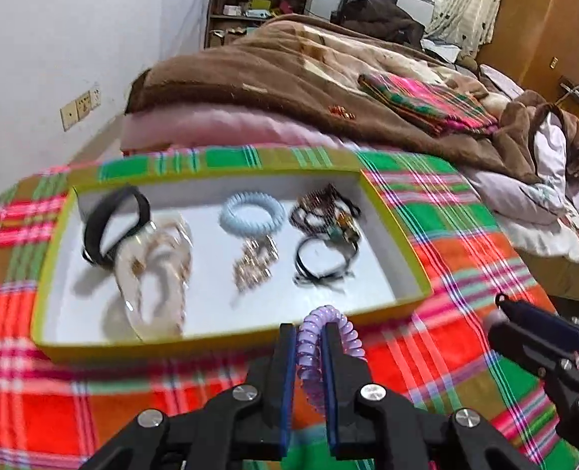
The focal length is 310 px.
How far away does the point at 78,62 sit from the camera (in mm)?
805

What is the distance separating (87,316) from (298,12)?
2.360m

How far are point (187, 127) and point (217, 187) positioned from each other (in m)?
0.229

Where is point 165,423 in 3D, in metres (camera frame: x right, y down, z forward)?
(-0.033, 0.047, 0.064)

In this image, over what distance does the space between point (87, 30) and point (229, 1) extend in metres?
1.454

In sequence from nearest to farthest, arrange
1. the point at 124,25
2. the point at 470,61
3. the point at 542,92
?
1. the point at 124,25
2. the point at 542,92
3. the point at 470,61

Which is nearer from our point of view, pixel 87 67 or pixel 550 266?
pixel 550 266

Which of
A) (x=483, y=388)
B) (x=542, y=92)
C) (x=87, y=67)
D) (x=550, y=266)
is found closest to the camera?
(x=483, y=388)

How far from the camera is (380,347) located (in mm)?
204

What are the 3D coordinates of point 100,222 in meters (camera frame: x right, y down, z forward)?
(-0.129, -0.010, 0.181)

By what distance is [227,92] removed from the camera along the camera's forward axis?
433 mm

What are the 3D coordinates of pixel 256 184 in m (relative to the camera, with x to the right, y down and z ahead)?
(-0.030, -0.046, 0.281)

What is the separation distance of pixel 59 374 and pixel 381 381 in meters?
0.219

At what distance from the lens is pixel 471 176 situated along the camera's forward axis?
52.4 centimetres

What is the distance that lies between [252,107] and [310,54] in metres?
0.427

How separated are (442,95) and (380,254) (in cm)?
82.6

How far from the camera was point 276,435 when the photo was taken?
2.59 inches

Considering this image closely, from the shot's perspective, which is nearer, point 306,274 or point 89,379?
point 89,379

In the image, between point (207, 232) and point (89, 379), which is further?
point (207, 232)

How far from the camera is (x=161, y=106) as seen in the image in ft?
1.429

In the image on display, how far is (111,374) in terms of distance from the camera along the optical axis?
0.158 m

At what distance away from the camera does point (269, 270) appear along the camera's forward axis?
0.234 meters

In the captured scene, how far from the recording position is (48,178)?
0.269m
